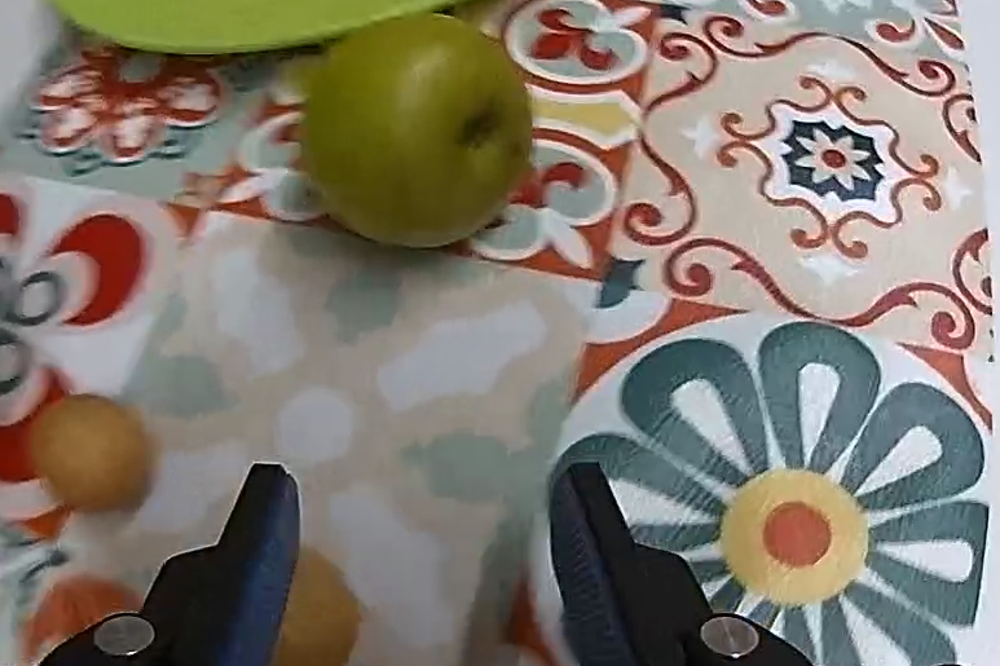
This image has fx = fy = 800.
Operator: which is longer irl, the brown fruit at (x=92, y=451) or the green apple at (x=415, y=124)
A: the green apple B: the brown fruit
Robot: A
Operator: When the brown fruit at (x=92, y=451) is moved to the green apple, is the motion up or down in the image?
A: up B: down
Robot: A
Operator: is the brown fruit at (x=92, y=451) left or right of the green apple in this picture?
A: left B: right
Robot: A
